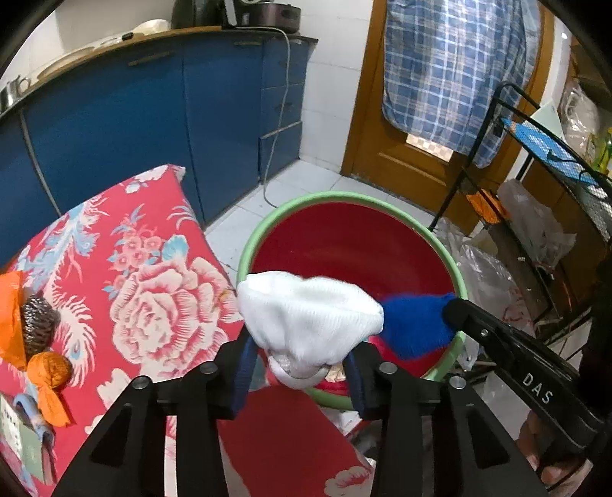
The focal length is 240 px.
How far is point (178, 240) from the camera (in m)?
0.207
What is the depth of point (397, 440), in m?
0.045
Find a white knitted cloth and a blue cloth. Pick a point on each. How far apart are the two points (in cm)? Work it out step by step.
White knitted cloth: pixel (306, 325), depth ~ 8.8 cm
Blue cloth: pixel (436, 95), depth ~ 74.4 cm
Offset across the image ~ 99.3 cm
Depth offset = 74.4 - 8.8 = 65.6 cm
Total distance = sqrt(offset across the image**2 + depth offset**2) = sqrt(99.3**2 + 65.6**2) = 119.0 cm
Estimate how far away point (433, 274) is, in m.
0.267
